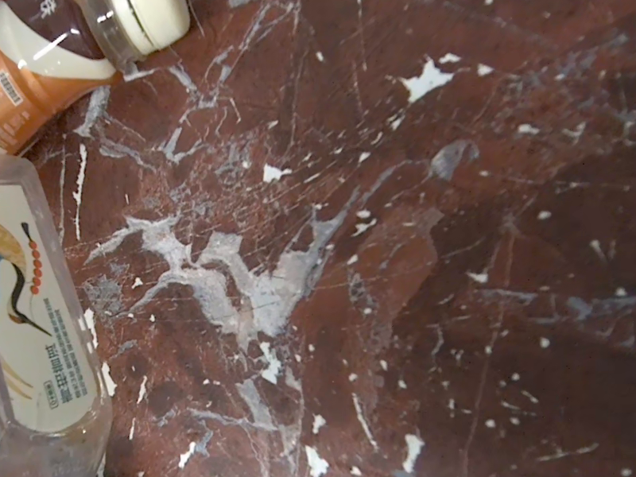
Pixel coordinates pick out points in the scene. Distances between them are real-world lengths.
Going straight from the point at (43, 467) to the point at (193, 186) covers 10.0 centimetres.
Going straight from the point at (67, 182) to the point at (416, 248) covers 13.3 centimetres.
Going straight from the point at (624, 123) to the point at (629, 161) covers 0.9 centimetres.
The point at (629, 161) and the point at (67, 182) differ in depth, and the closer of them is the point at (629, 161).
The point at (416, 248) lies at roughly 16.7 centimetres from the camera.
